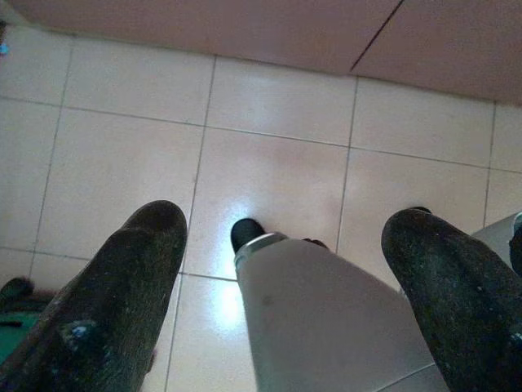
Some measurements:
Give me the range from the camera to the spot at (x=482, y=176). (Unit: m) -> About 0.653 m
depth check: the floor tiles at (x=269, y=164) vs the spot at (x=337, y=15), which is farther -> The floor tiles at (x=269, y=164)
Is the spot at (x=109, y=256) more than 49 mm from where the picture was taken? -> Yes
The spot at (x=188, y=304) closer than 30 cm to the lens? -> No
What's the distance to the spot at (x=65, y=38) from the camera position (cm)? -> About 64.1 cm
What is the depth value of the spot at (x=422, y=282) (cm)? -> About 8.2 cm
